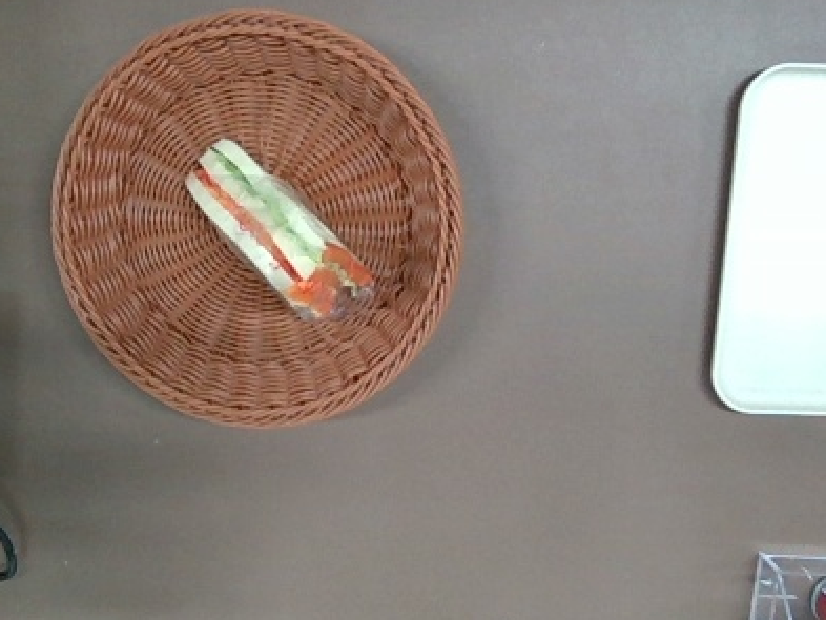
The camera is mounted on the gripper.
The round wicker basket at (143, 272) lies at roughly 620 millimetres from the camera.
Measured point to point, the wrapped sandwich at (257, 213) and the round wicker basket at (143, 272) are 135 millimetres apart.
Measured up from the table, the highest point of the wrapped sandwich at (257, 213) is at 117 millimetres.
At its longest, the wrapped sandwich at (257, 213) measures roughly 150 millimetres.
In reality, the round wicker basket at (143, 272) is 289 millimetres wide.
